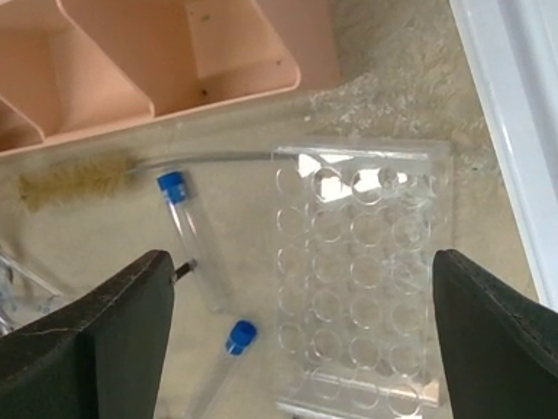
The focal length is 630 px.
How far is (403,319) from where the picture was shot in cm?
30.7

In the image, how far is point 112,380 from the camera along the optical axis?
104 millimetres

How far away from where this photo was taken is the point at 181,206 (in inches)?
14.31

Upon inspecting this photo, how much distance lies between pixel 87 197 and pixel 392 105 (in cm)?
20.6

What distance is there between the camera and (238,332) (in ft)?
1.145

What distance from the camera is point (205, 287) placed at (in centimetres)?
36.5

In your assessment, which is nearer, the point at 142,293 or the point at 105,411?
the point at 105,411

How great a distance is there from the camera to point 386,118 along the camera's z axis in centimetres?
29.4

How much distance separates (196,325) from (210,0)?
0.600ft

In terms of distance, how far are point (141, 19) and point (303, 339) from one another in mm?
183

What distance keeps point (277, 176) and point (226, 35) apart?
78mm

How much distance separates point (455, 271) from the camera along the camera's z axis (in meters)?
0.127

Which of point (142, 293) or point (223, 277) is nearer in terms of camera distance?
point (142, 293)

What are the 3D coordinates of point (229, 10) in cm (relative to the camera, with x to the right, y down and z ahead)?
(-2.5, -10.2, 32.3)

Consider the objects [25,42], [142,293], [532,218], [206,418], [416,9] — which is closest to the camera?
[142,293]

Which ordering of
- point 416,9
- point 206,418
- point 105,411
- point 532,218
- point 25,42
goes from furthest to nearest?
point 206,418
point 25,42
point 416,9
point 532,218
point 105,411

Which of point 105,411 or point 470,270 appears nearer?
point 105,411

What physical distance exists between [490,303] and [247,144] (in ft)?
0.793

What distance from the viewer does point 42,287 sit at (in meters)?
0.434

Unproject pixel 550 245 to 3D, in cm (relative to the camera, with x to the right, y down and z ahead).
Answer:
(11.1, 1.5, 25.3)

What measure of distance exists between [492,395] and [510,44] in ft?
0.600

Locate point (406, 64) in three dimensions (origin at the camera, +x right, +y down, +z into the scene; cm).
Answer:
(5.9, -6.6, 28.5)

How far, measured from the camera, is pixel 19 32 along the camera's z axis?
33.2 centimetres
